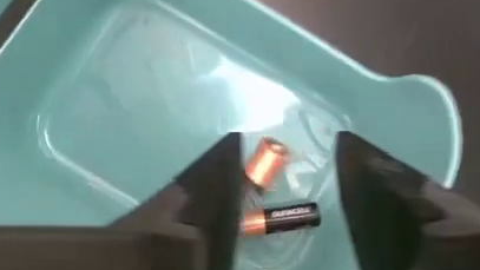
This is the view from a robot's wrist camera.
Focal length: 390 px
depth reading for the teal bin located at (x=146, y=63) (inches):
9
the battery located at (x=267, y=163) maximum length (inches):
1
